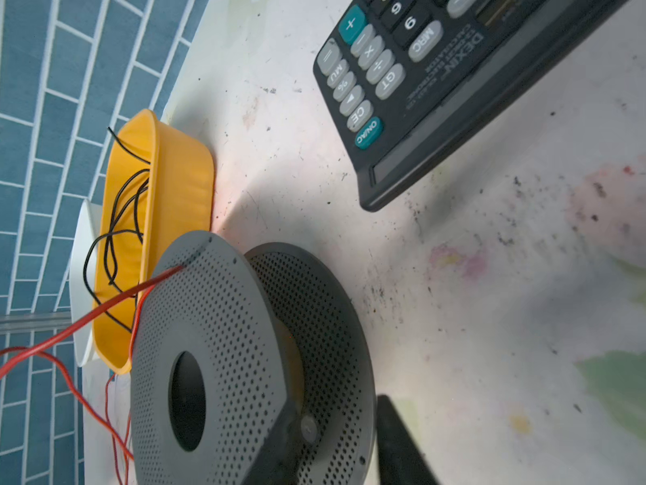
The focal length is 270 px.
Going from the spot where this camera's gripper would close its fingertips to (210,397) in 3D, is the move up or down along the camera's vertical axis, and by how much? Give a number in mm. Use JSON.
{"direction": "down", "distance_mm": 23}

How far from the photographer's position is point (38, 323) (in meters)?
0.74

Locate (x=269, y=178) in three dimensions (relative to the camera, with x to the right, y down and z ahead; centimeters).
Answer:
(-4.6, -5.3, 24.8)

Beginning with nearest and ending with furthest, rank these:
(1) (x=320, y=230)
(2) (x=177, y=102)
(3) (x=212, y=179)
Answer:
(1) (x=320, y=230) < (3) (x=212, y=179) < (2) (x=177, y=102)

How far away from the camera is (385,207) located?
0.542ft

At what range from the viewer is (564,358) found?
103mm

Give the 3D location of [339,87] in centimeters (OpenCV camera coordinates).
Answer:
(1.0, -8.1, 15.7)

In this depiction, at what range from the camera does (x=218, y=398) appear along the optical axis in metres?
0.14

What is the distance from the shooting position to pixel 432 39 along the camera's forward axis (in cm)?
12.3

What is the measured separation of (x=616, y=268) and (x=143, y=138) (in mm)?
422

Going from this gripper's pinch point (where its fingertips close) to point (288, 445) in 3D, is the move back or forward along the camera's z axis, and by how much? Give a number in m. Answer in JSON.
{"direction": "back", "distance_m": 0.022}

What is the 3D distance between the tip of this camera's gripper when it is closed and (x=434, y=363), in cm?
7.0

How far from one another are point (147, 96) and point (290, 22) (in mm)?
341

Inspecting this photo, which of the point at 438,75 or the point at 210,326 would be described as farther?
the point at 210,326

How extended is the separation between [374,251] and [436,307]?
0.154 feet

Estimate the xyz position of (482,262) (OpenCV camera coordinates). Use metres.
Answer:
(0.077, 0.009, 0.127)

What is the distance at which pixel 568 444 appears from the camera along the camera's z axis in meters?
0.10

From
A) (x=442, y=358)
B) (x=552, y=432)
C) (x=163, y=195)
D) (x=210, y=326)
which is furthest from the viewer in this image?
(x=163, y=195)

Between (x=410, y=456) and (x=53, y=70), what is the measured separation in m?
0.58

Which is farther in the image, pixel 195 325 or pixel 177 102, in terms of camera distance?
pixel 177 102

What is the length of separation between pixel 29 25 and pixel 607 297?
59.8 centimetres

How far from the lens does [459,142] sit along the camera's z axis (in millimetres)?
110

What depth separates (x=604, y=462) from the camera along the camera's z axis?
9.3cm

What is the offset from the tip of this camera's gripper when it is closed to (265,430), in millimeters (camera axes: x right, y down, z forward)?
(-27, 19, 19)

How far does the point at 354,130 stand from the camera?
14.3 centimetres

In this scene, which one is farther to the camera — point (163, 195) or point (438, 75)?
point (163, 195)

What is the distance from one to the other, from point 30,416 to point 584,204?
3.360 ft
